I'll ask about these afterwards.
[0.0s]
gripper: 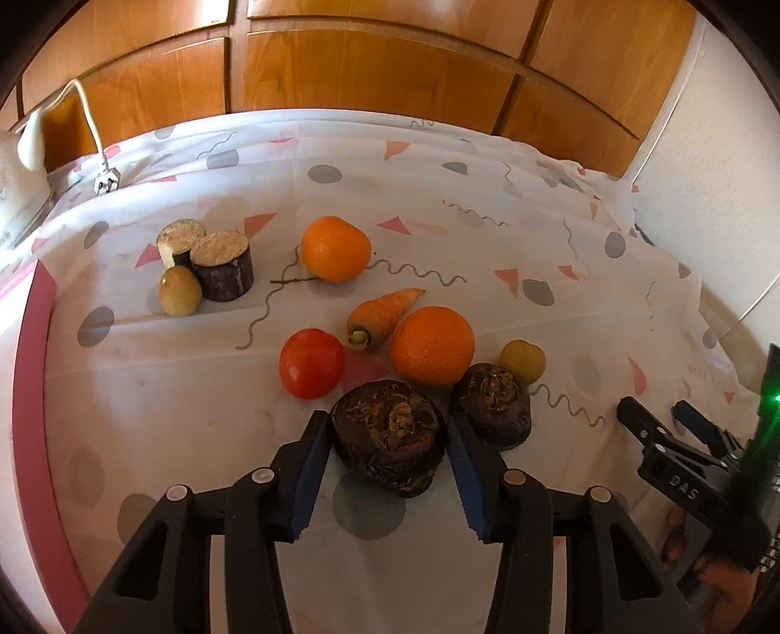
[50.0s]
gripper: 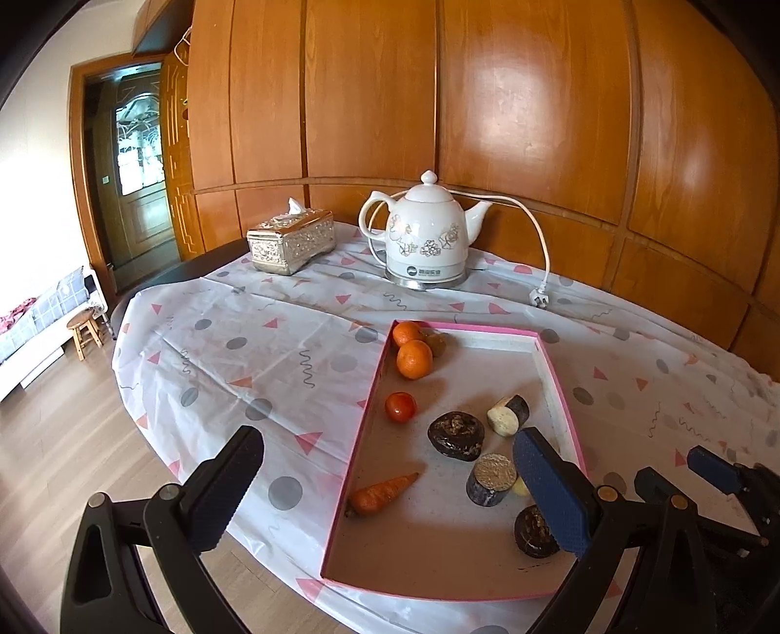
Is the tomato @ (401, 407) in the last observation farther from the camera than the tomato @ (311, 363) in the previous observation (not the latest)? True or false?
true

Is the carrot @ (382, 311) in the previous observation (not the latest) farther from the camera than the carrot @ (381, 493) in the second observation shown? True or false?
false

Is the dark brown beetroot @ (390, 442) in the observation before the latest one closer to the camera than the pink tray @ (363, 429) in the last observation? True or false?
true

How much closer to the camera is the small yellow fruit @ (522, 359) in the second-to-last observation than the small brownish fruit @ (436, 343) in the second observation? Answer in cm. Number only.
19

